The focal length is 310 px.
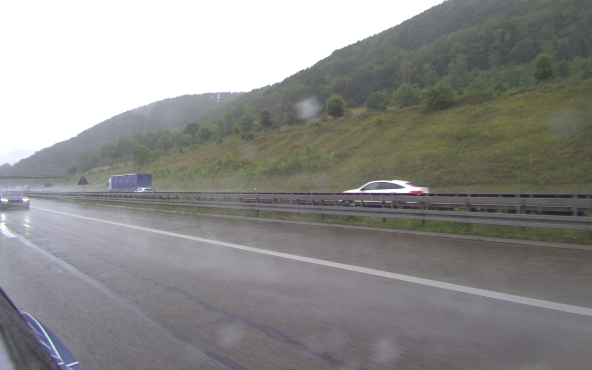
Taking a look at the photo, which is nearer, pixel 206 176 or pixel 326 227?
pixel 326 227

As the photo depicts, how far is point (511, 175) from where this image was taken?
89.6 feet

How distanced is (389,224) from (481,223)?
2.78 m

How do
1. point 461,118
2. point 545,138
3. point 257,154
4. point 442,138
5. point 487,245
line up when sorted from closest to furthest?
point 487,245 < point 545,138 < point 442,138 < point 461,118 < point 257,154

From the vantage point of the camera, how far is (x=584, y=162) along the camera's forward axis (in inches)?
998

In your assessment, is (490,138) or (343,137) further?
(343,137)

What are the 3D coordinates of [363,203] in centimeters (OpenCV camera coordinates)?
(307, 79, 1320)

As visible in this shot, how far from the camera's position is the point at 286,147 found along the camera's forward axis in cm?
6867

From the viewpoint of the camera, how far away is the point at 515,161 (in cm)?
2878

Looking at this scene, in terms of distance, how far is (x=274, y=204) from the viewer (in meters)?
16.6

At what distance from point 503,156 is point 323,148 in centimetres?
3124

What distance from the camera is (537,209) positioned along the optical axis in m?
9.44

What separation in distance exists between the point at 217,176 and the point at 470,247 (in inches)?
2291

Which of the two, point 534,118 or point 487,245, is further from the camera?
point 534,118

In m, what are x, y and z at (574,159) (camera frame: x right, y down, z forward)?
(24.08, -1.98, 26.17)

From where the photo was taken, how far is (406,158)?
128 ft

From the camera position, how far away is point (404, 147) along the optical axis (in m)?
43.4

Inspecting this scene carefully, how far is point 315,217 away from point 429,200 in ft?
15.7

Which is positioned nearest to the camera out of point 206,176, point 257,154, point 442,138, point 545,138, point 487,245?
point 487,245

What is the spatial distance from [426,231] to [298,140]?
6161 centimetres

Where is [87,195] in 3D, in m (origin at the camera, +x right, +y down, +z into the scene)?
(-22.47, 1.25, 33.93)

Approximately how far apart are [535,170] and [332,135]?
4002cm

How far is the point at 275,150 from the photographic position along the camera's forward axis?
68775mm
